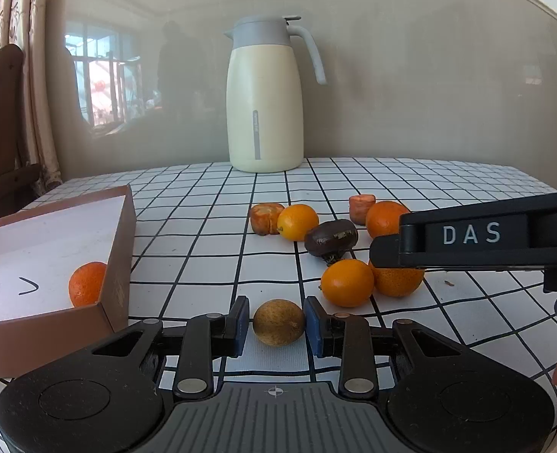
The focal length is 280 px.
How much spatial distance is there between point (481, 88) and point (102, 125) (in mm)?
909

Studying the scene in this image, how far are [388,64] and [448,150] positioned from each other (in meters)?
0.24

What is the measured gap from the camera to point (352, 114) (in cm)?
54.7

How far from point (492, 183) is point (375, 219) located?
0.38m

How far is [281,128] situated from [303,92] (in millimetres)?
152

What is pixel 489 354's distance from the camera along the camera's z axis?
4.81 inches

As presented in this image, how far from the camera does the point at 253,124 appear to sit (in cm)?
42.4

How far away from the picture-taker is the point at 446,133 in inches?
21.85

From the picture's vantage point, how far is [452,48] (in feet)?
1.53

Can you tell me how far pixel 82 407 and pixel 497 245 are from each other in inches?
4.59

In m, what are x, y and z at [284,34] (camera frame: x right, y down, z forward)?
(0.011, -0.313, 0.389)

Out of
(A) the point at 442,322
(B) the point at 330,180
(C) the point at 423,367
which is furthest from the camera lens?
(B) the point at 330,180

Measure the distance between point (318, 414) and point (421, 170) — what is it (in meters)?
0.52

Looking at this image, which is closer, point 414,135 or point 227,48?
point 227,48

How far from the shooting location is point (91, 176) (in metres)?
0.55

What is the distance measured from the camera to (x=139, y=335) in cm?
8.2

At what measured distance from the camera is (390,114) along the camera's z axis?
1.784 feet

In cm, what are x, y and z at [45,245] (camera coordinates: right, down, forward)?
(-27.0, 2.0, 24.9)

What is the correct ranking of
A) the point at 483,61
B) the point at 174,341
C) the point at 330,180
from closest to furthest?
the point at 174,341
the point at 330,180
the point at 483,61

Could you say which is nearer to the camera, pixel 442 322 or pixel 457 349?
pixel 457 349

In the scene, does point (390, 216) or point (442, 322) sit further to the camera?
point (390, 216)

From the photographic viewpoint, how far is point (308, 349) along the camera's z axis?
145 mm

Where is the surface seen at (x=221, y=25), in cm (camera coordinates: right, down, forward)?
(-11.5, -41.1, 46.8)
